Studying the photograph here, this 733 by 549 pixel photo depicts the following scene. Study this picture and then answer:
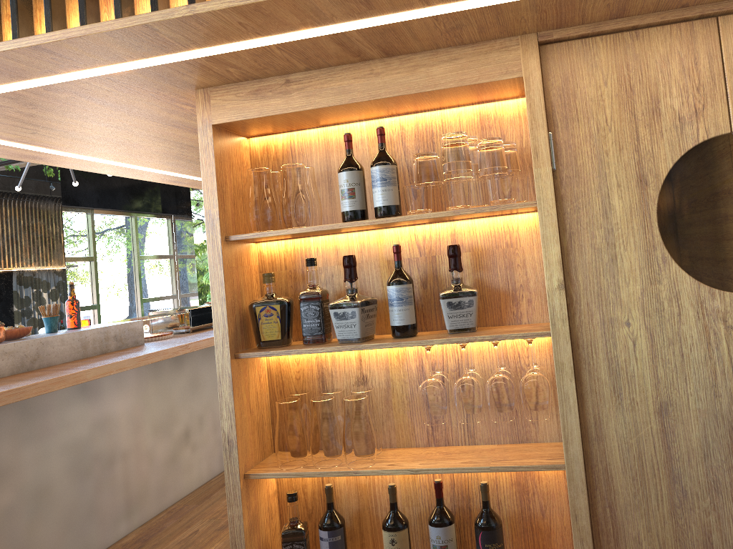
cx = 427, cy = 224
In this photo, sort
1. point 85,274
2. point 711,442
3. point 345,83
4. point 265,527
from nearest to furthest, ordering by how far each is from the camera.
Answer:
point 711,442 < point 345,83 < point 265,527 < point 85,274

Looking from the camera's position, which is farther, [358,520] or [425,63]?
[358,520]

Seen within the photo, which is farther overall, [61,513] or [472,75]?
[61,513]

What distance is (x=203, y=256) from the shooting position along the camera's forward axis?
37.3 feet

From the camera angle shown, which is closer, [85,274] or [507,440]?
[507,440]

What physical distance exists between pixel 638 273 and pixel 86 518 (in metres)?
3.19

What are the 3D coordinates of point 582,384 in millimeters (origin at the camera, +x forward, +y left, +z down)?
(1813, -443, 460)

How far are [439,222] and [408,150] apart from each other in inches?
10.6

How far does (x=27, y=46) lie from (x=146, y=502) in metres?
3.16

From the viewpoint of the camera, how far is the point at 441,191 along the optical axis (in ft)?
7.01

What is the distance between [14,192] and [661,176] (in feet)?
26.3

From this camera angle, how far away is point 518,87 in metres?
1.97

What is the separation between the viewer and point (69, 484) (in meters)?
3.27

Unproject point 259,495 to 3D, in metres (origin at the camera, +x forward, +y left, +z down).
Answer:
(2.10, 0.55, 0.90)

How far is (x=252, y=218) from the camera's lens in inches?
80.1

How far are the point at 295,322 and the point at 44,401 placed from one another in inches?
71.4

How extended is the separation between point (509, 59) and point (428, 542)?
1.58 m

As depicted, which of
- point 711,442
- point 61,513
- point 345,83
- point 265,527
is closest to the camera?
point 711,442

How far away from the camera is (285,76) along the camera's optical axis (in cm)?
201

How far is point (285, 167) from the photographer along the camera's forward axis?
6.71 feet

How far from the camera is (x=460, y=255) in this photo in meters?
2.03

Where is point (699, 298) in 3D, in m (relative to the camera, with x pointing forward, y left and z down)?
(1.76, -0.75, 0.21)

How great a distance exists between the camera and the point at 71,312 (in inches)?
145
